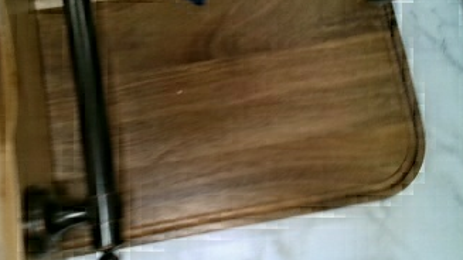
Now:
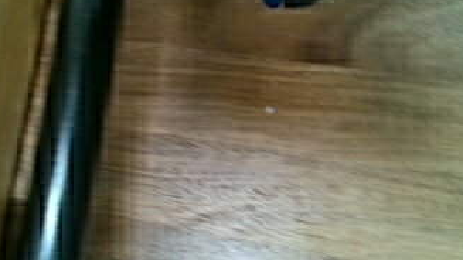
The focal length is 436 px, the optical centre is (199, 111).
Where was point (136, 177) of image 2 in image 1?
[122, 147]
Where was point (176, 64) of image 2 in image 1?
[124, 83]
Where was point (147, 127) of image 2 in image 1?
[120, 120]
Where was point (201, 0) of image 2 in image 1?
[127, 46]
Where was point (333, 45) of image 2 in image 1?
[200, 51]
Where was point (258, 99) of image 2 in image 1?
[172, 88]
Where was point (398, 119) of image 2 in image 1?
[241, 78]
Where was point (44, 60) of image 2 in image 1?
[51, 101]
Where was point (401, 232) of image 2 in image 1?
[257, 130]
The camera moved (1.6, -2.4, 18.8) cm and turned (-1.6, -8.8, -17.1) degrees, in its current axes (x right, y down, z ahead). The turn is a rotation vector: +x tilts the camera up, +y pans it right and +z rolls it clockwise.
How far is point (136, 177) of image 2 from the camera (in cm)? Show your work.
Same point in image 1: (122, 147)
Lens distortion: small
Corrected for the turn = (122, 147) rotated by (1.6, 8.8, 17.1) degrees = (184, 120)
Shift in y = 120 − 177 = -57 px
Pixels from centre = 120 − 111 = 9 px
Depth = (focal length × move down − pixels from centre × move ahead) / shift = (436 × (-2.4) − 9 × 18.8) / (-57) = (-1046.4 − 169.2) / (-57) = -1215.6 / (-57) = 21.3 cm
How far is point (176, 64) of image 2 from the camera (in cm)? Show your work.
Same point in image 1: (124, 83)
Lens distortion: small
Corrected for the turn = (124, 83) rotated by (1.6, 8.8, 17.1) degrees = (204, 61)
Shift in x = 204 − 176 = 28 px
Pixels from centre = 204 − 199 = 5 px
Depth = (focal length × move right − pixels from centre × move ahead) / shift = (436 × 1.6 − 5 × 18.8) / 28 = (697.6 − 94) / 28 = 603.6 / 28 = 21.6 cm
